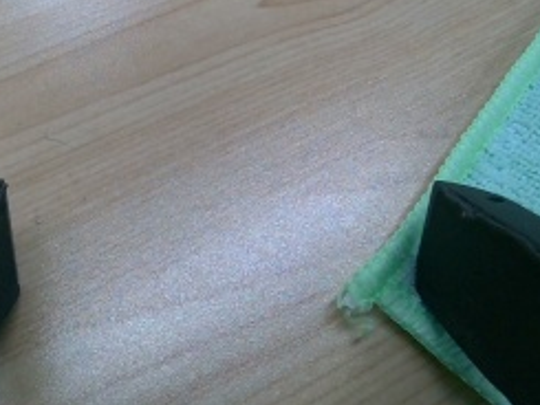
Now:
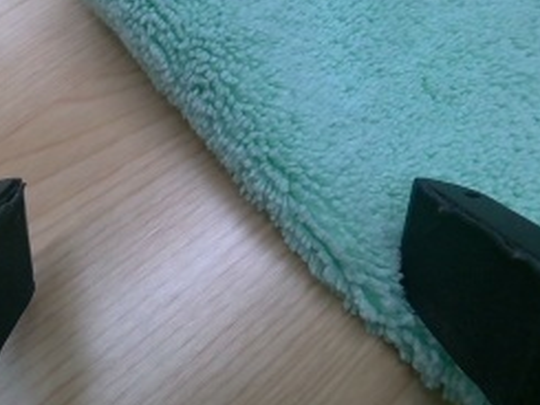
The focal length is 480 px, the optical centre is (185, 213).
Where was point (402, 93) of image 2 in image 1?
out of view
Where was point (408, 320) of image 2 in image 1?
moved
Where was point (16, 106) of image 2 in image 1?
[444, 84]
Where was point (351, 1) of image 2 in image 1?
out of view
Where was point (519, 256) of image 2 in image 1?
on the gripper
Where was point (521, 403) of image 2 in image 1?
on the gripper
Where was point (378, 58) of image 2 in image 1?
out of view
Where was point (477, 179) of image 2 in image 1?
out of view
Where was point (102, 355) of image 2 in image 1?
out of view
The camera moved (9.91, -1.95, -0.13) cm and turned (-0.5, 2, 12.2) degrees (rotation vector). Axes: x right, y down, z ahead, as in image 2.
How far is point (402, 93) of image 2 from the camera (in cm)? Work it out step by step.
In image 1: out of view, so can't triangulate
Estimated depth ~ 10.5 cm
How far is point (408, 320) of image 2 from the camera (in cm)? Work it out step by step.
In image 1: it moved, so can't triangulate
Estimated depth ~ 8.3 cm
